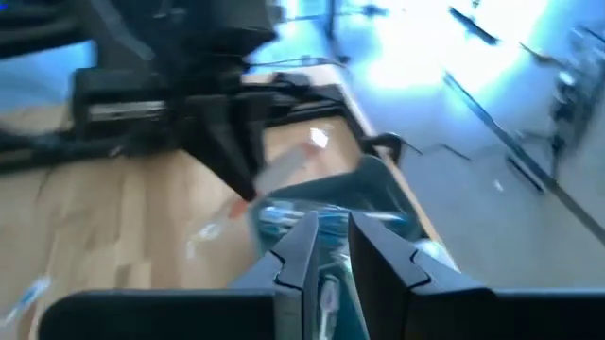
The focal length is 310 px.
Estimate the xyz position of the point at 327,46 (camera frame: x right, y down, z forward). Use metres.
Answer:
(0.158, -1.022, 2.533)

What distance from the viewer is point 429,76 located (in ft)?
7.488

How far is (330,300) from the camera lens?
1.059ft

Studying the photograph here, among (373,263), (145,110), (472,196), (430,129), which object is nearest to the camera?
(373,263)

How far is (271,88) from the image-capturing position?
0.879 ft

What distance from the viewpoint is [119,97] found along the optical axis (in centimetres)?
18.1

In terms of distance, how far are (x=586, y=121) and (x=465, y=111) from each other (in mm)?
675

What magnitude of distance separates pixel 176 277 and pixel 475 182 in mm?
1625

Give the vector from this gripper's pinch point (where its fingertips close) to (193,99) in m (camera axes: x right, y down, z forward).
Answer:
(-0.087, -0.065, 0.094)

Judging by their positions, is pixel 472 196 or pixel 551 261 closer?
pixel 551 261

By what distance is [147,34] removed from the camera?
0.228m

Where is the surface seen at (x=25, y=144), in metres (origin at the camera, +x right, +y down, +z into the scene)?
(-0.443, -0.040, 0.474)

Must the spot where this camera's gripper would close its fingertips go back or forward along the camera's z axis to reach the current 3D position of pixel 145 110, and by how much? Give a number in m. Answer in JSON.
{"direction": "forward", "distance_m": 0.092}

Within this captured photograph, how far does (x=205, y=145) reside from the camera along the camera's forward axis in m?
0.220

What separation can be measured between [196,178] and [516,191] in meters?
1.678

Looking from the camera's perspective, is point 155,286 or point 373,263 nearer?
point 373,263

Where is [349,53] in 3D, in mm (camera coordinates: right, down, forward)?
(330, -944, 2473)

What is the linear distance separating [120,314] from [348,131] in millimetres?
575

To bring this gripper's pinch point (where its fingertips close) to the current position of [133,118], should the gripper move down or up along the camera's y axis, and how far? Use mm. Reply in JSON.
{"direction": "up", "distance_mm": 52}

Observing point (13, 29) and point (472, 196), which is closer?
point (13, 29)

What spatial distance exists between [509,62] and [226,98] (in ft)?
9.396

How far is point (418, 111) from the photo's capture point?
2.010 metres

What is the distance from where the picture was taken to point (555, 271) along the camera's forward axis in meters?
1.312

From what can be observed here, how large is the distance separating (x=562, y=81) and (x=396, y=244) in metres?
1.861

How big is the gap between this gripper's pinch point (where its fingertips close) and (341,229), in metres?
0.324

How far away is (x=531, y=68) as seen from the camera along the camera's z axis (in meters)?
2.362

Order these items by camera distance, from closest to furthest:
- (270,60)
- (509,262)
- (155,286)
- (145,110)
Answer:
1. (145,110)
2. (155,286)
3. (509,262)
4. (270,60)
